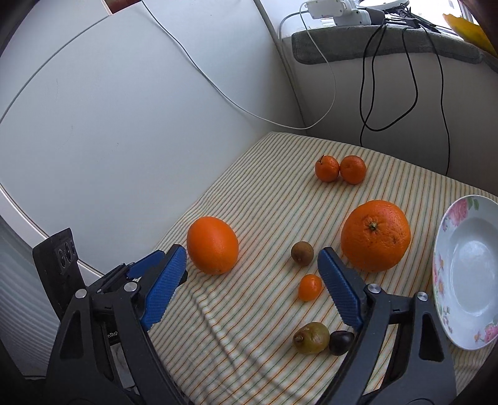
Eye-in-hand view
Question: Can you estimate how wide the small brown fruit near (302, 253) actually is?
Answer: roughly 0.026 m

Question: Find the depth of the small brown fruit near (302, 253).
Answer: roughly 0.199 m

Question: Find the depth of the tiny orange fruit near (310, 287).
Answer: roughly 0.170 m

